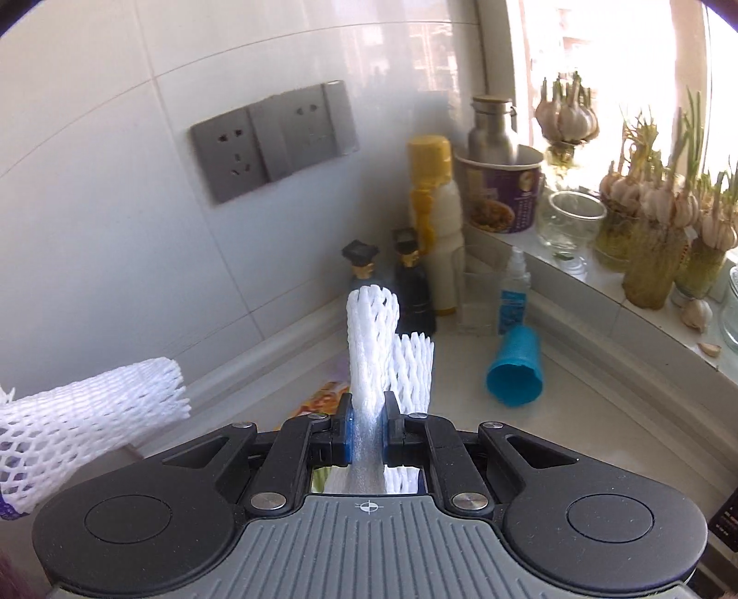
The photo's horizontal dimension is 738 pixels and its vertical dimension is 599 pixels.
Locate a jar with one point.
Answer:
(569, 221)

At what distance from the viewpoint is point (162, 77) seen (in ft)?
0.712

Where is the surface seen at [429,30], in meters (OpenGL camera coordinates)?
(0.072, 0.386, -0.337)

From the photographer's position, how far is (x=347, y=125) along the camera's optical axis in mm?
352

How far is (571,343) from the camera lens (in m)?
0.399

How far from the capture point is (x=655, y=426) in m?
0.299

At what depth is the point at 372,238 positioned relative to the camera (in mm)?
465

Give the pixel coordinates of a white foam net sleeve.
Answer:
(371, 331)

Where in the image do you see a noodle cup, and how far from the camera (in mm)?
(503, 194), 413 mm

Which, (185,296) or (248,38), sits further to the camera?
(185,296)

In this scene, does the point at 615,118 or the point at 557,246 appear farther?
the point at 557,246

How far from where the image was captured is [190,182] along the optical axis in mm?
294

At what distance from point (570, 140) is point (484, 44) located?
236 mm

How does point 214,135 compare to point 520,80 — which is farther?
point 520,80

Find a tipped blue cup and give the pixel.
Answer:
[514,373]

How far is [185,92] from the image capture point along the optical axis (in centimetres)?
24.0

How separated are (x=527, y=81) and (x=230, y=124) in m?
0.406

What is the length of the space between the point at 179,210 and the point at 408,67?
0.328 m

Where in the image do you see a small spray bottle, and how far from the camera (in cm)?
[514,295], 40.4 cm

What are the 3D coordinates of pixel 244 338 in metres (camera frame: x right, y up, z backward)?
(-0.170, -0.027, -0.423)

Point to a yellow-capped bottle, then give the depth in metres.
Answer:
(433, 202), 0.389 metres

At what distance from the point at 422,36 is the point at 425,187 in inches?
8.81

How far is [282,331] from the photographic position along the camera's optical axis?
0.452 m
